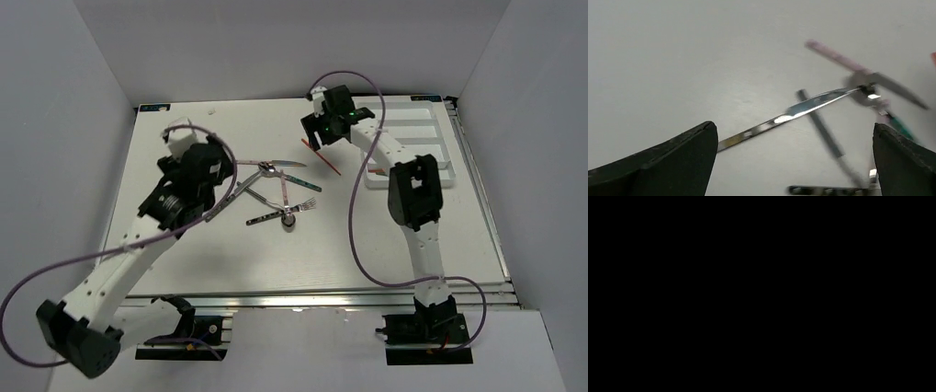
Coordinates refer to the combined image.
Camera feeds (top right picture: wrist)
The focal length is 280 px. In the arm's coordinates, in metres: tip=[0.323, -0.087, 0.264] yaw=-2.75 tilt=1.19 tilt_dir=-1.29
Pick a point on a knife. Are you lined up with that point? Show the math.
Knife: pixel (789, 114)
Spot straight below the gripper: (752, 160)
Offset right in the image ≈ 0.050 m
Offset up in the image ≈ 0.067 m
Image right, in the arm's axes = (cos(yaw), sin(yaw)) = (cos(-2.75), sin(-2.75)) = (-0.924, -0.382)
Image up, in the arm's axes = (-sin(yaw), cos(yaw)) = (0.382, -0.924)
Move = offset right × image right + offset up × image up = 0.050 × (-0.924, -0.382) + 0.067 × (0.382, -0.924) = (-0.021, -0.081) m
Target = tip + move = (0.323, -0.087) + (-0.021, -0.081) = (0.302, -0.168) m
Distance to move = √((-0.021)² + (-0.081)²) = 0.084 m
Lined up (within 0.02 m)? 0.084 ≥ 0.02, so no
